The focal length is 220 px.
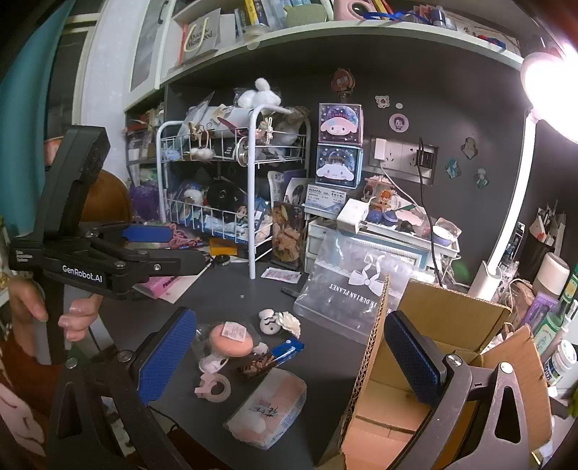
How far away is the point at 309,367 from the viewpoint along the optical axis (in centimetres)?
29.2

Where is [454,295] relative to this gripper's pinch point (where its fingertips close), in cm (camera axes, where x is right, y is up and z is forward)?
(16.1, -1.2, 3.9)

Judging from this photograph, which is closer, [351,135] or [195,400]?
[195,400]

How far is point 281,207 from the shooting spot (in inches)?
19.65

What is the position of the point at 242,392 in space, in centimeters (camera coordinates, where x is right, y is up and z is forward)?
(-6.2, -19.5, 24.7)

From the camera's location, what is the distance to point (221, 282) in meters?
0.47

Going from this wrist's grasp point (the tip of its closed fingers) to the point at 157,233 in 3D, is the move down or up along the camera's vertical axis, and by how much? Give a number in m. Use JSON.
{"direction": "up", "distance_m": 0.051}

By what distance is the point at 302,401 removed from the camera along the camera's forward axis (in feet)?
0.76

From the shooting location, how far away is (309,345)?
0.33m

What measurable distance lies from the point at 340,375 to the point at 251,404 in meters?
0.14

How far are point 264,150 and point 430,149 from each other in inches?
15.54

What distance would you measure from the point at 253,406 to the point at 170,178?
631 millimetres

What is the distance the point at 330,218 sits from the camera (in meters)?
0.46

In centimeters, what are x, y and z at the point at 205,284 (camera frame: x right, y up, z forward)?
(-18.2, -8.4, 46.2)

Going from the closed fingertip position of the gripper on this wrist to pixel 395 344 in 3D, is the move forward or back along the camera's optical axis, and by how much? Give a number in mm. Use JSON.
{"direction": "back", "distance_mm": 35}

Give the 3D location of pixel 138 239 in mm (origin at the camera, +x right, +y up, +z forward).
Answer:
(-162, 8, 200)

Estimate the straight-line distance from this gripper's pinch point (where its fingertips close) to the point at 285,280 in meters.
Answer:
0.36

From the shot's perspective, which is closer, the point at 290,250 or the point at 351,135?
the point at 351,135

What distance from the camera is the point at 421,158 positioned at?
42.8cm

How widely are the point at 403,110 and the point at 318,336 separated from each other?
1.768 feet

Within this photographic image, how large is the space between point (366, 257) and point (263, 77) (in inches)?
22.69

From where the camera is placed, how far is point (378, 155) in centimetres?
48.1

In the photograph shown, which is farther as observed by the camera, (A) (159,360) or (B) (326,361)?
(B) (326,361)

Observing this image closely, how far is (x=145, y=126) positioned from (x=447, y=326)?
105.4cm

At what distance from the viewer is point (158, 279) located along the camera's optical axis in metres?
0.40

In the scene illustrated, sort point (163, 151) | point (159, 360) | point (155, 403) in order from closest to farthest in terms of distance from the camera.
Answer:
1. point (159, 360)
2. point (155, 403)
3. point (163, 151)

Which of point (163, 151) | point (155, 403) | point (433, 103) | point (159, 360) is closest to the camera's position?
point (159, 360)
